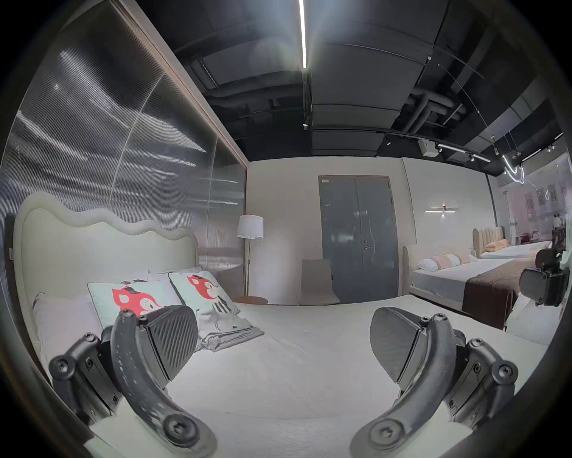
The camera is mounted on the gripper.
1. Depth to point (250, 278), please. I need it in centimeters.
Around 282.9 cm.
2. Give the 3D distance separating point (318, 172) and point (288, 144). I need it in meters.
Roughly 0.885 m in a straight line.
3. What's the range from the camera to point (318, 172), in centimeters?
Roughly 305.5 cm.
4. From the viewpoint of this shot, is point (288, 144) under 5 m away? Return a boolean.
True
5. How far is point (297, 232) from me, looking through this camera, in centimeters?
Roughly 292.7 cm.
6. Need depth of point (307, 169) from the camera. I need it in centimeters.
Around 308.8 cm.
